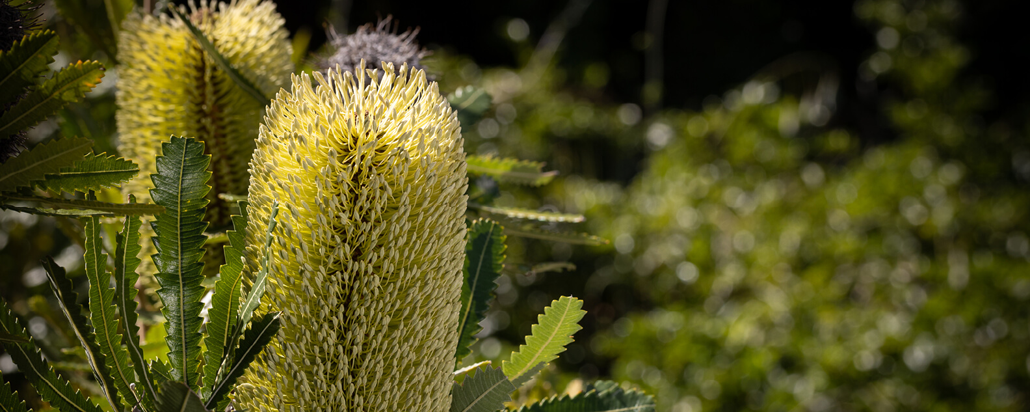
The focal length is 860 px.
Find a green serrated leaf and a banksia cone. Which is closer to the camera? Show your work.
Green serrated leaf: at (181, 249), depth ≈ 32.6 cm
Banksia cone: at (373, 47), depth ≈ 45.1 cm
Compare the depths: 32.6 < 45.1
Answer: green serrated leaf
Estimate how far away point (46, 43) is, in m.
0.319
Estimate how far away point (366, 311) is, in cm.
33.4
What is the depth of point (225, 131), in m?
0.447
